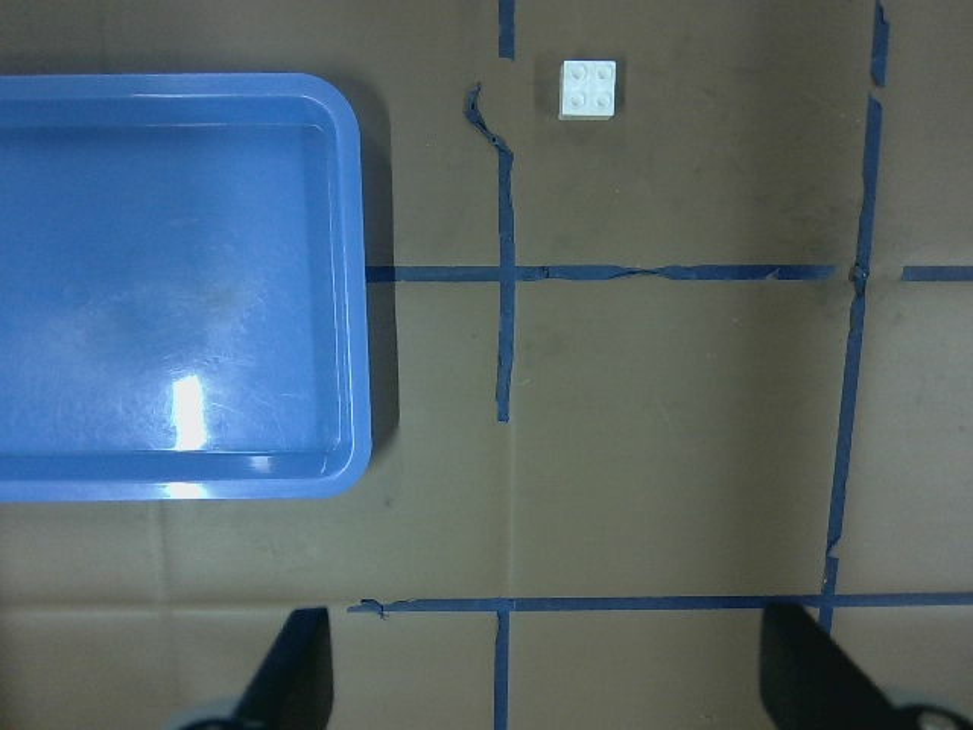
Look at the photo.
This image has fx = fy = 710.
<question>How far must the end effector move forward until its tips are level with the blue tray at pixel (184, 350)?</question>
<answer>32.0 cm</answer>
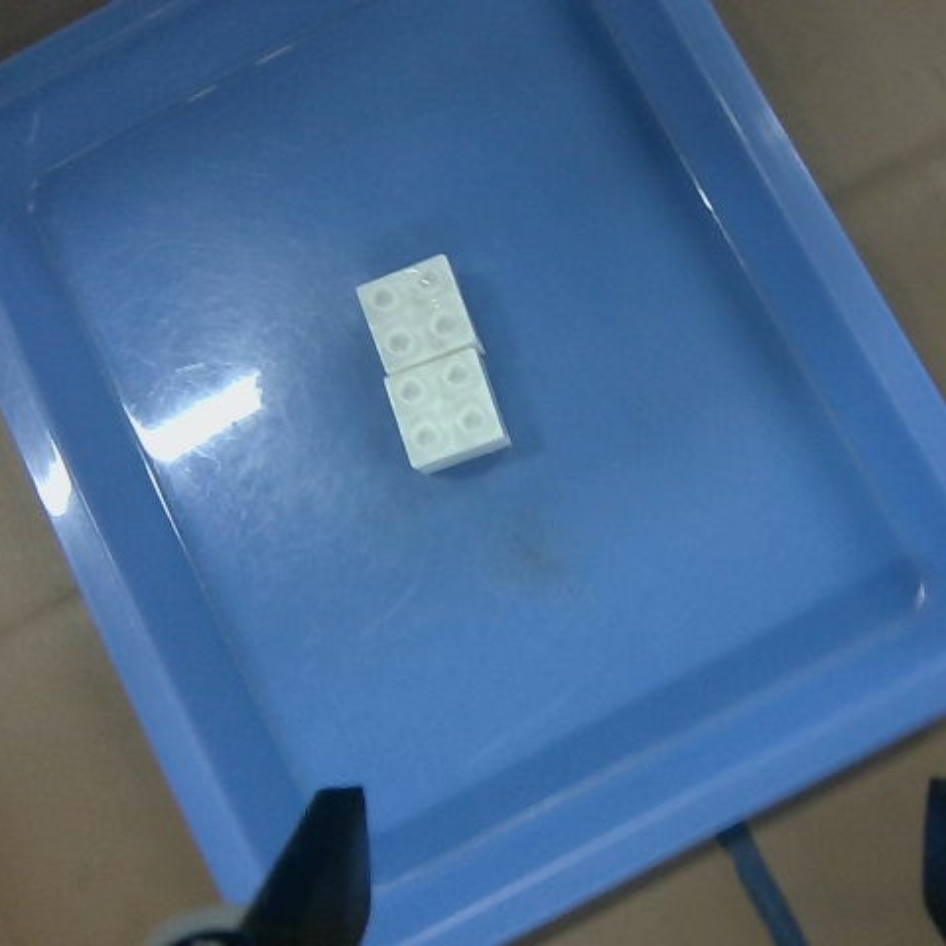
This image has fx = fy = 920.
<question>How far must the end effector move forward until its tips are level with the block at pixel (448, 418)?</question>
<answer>14.7 cm</answer>
